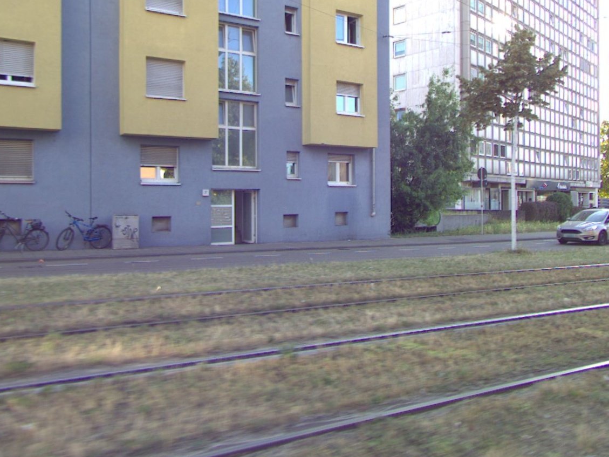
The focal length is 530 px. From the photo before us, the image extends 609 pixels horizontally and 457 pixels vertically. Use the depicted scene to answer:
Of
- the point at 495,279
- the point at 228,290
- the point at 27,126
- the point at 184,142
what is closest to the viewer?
the point at 228,290

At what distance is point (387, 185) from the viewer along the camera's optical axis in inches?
933

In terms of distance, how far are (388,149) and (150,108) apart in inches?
483

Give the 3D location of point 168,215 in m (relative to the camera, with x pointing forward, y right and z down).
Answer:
(18.37, -4.79, -0.45)

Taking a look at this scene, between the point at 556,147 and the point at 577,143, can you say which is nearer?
the point at 556,147

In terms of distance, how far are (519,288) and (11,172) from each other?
14573 mm

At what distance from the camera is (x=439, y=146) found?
86.3ft

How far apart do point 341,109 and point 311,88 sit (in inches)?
70.3

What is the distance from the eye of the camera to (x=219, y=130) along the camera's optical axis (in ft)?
64.2

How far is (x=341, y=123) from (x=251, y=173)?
14.2 feet

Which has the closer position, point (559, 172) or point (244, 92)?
point (244, 92)

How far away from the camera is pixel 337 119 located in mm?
21352

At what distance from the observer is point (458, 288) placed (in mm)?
8489

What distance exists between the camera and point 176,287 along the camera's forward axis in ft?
26.9

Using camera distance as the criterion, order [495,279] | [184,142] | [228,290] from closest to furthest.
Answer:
[228,290] → [495,279] → [184,142]

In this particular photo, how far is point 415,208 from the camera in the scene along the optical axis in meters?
26.0

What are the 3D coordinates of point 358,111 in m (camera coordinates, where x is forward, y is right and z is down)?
(22.13, 2.26, -4.70)

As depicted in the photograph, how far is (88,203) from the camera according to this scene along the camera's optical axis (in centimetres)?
1689

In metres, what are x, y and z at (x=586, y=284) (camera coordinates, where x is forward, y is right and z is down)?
(9.22, 4.70, 0.88)

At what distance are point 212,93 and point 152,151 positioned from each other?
287 centimetres

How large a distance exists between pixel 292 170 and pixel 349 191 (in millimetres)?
2770

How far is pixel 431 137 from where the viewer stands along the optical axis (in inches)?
1027

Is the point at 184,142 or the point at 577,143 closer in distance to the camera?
the point at 184,142
